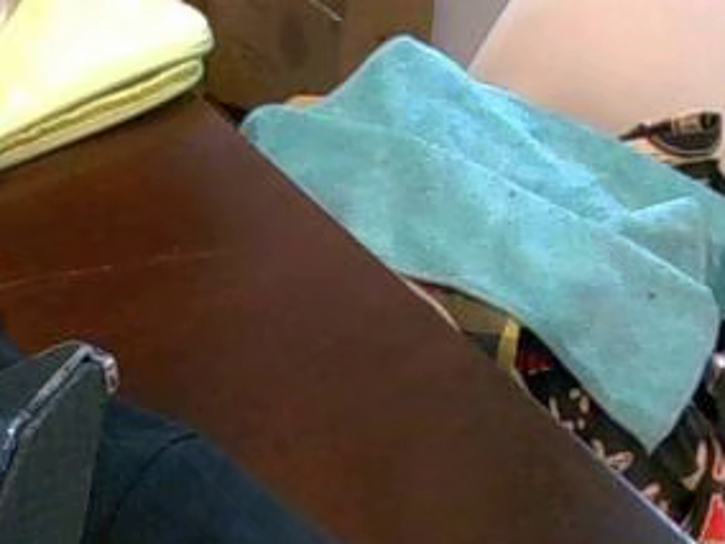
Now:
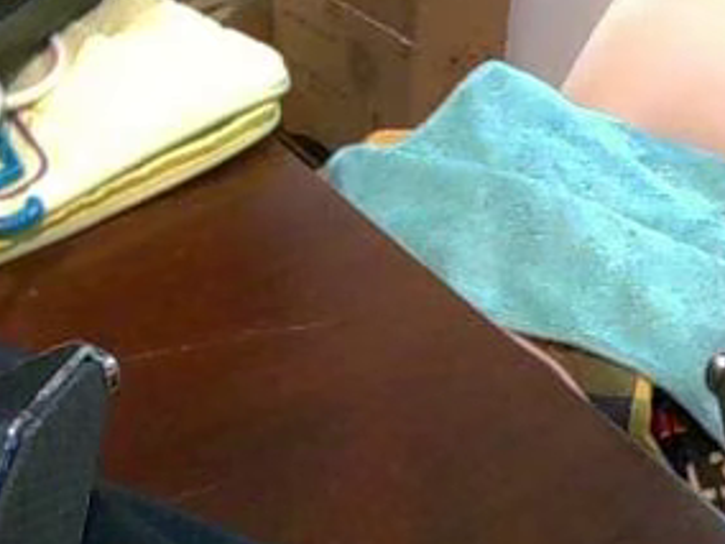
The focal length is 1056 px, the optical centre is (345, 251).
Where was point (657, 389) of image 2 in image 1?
[525, 329]
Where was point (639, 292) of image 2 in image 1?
[515, 245]
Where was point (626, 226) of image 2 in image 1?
[509, 187]
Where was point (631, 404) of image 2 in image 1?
[500, 340]
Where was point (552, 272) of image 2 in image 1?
[440, 224]
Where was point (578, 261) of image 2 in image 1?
[463, 216]
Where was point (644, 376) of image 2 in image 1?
[514, 318]
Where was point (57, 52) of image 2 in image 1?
out of view
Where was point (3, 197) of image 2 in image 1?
out of view
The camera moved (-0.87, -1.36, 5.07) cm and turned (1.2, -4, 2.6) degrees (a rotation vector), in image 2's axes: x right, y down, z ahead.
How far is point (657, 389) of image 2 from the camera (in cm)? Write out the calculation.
Match in image 1: (525, 329)
Lens distortion: small
Without the rotation = (525, 329) rotated by (-1.2, 4, -2.6) degrees = (606, 343)
Shift in x = 606 - 657 = -51 px
Pixels from centre = 606 - 345 = 261 px
Depth = (focal length * move right - pixels from centre * move ahead) / shift = (1056 * (-0.87) - 261 * 5.07) / (-51) = (-918.72 - 1323.27) / (-51) = -2241.99 / (-51) = 44.0 cm
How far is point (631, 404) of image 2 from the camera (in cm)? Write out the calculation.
Match in image 1: (500, 340)
Lens distortion: small
Without the rotation = (500, 340) rotated by (-1.2, 4, -2.6) degrees = (581, 355)
Shift in x = 581 - 631 = -50 px
Pixels from centre = 581 - 345 = 236 px
Depth = (focal length * move right - pixels from centre * move ahead) / shift = (1056 * (-0.87) - 236 * 5.07) / (-50) = (-918.72 - 1196.52) / (-50) = -2115.24 / (-50) = 42.3 cm
